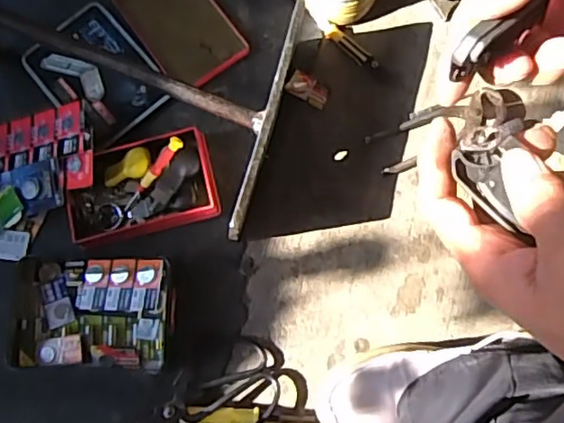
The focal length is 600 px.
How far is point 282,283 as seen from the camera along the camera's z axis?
62.8cm

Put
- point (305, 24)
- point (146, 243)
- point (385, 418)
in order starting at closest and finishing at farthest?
point (385, 418) < point (146, 243) < point (305, 24)

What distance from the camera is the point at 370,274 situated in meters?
0.627

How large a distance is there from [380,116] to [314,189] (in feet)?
0.362

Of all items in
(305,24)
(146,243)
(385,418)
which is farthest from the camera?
(305,24)

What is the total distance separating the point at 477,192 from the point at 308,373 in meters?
0.364

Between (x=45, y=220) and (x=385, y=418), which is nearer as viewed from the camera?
(x=385, y=418)

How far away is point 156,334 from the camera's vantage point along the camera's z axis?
600 mm

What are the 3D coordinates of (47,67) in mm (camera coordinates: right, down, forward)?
(-264, -163, 665)

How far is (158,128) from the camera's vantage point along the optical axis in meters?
0.664

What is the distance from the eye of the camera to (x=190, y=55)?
0.678 m

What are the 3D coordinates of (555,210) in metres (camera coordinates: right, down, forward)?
(0.115, -0.001, 0.249)

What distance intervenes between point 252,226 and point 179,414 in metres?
0.201

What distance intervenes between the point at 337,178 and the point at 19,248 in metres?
0.346

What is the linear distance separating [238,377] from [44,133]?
0.326m

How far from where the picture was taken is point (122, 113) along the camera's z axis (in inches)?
25.93

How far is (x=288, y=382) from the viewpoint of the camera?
609mm

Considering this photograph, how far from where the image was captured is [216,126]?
0.662 m

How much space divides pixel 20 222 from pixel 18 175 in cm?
5.0

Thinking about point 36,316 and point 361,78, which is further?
point 361,78

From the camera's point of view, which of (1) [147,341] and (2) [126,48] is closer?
(1) [147,341]

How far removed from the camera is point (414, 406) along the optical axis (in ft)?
1.692

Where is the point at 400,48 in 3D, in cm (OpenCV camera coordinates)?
(13.6, -18.8, 67.8)
